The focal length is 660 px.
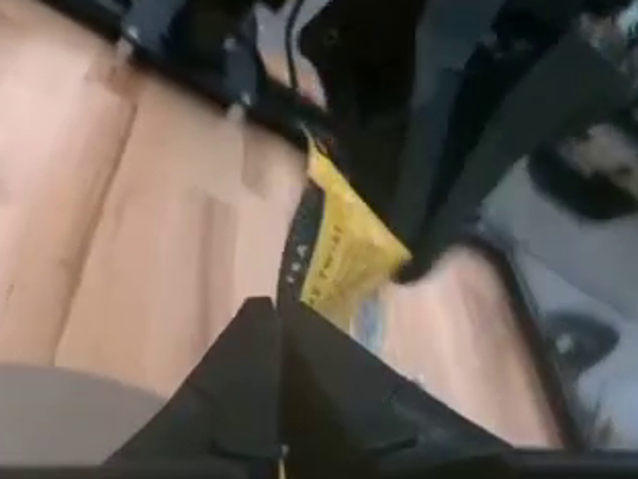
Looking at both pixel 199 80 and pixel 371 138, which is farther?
pixel 199 80

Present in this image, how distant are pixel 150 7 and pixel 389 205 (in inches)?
18.28

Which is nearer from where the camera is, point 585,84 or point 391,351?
point 585,84

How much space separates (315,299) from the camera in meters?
0.122

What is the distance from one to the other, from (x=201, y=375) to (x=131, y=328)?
282 millimetres

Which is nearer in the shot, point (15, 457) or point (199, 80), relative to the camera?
point (15, 457)

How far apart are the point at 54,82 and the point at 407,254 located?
37.1 cm

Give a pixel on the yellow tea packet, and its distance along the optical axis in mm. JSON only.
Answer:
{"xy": [336, 260], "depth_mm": 128}

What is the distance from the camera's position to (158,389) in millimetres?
327

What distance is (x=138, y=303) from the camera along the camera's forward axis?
356 mm

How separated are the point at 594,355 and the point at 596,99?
1.710 feet

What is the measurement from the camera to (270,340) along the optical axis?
0.087 meters

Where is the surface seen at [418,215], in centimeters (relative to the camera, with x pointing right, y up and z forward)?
(2.3, 0.6, 16.2)

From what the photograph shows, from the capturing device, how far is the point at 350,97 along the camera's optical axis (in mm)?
194

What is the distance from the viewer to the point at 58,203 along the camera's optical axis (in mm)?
366

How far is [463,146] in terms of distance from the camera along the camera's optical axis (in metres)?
0.175

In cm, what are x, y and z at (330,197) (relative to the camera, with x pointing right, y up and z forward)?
(0.2, 0.8, 12.8)

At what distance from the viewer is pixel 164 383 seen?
0.331m
